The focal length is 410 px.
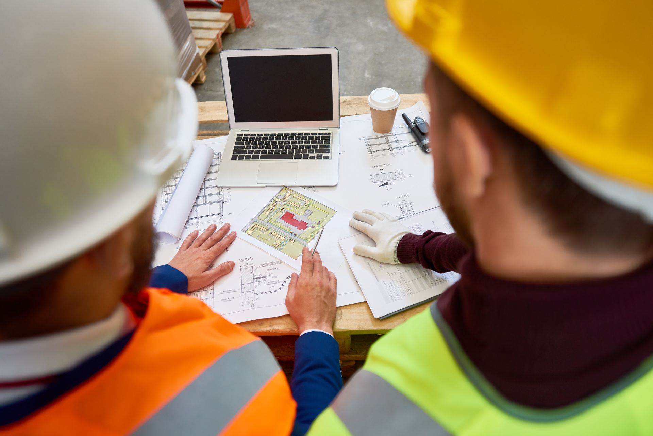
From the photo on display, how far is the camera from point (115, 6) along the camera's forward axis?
1.42 feet

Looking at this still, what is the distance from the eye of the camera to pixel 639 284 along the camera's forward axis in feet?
1.53

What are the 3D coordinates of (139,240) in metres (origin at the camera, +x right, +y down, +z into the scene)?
(-0.26, 0.03, 0.57)

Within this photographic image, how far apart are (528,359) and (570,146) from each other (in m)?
0.26

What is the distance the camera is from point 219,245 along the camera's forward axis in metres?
1.13

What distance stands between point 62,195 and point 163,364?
0.98 ft

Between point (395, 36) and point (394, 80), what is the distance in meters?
0.61

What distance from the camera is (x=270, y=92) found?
4.52ft

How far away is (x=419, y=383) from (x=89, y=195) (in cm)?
48

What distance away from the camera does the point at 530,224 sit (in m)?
0.48

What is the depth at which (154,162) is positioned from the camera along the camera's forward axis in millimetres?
521

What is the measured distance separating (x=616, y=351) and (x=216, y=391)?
0.55 metres

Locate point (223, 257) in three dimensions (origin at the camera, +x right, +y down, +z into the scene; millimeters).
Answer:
(-282, 109, 1128)

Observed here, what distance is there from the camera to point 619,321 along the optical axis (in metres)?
0.47

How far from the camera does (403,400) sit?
572mm

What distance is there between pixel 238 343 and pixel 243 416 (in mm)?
130

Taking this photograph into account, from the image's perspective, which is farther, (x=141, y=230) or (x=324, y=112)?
(x=324, y=112)

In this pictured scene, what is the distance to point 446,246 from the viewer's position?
3.27 ft

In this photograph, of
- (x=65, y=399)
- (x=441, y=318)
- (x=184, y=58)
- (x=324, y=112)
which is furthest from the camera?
(x=184, y=58)

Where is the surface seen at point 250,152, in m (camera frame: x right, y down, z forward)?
(-0.26, -0.22, 1.40)

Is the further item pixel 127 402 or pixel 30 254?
pixel 127 402

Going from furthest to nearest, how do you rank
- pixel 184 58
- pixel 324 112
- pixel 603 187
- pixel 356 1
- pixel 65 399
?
pixel 356 1 > pixel 184 58 > pixel 324 112 > pixel 65 399 > pixel 603 187
